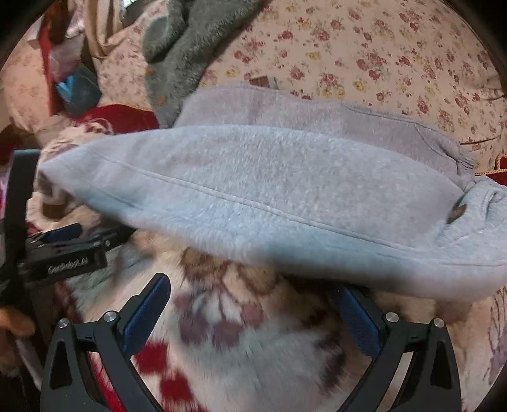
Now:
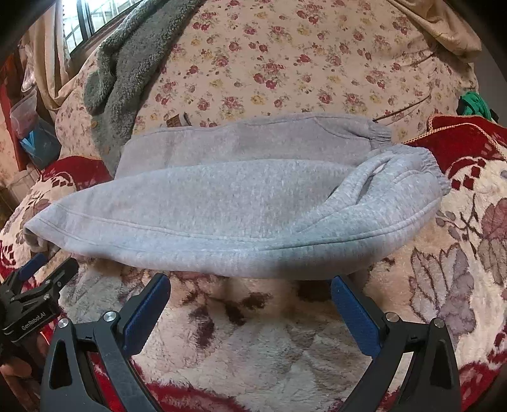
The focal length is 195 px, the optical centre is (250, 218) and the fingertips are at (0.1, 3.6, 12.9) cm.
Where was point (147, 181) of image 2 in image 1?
[239, 135]
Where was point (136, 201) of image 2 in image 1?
[216, 158]
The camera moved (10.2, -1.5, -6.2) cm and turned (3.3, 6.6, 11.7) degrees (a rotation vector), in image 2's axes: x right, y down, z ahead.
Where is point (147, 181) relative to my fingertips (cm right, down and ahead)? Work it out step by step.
Match in image 1: (239, 135)
Lens distortion: too large to triangulate
Estimated depth ≈ 25.3 cm
Right of the camera ≈ -15.1 cm
Down from the camera ≈ -5.4 cm
Offset = (right, down, depth) - fingertips = (-15.1, -5.4, 25.3) - (0.1, 3.6, 12.9) = (-15.2, -9.0, 12.4) cm
If I closed now, would that point be between the fingertips? no
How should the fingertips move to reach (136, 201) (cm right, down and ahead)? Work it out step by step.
Match in image 1: (216, 158)
Lens distortion: too large to triangulate
Estimated depth ≈ 25.1 cm
Right of the camera ≈ -16.9 cm
Down from the camera ≈ -2.6 cm
Offset = (right, down, depth) - fingertips = (-16.9, -2.6, 25.1) - (0.1, 3.6, 12.9) = (-17.0, -6.2, 12.2) cm
If I closed now, would that point be between the fingertips? no
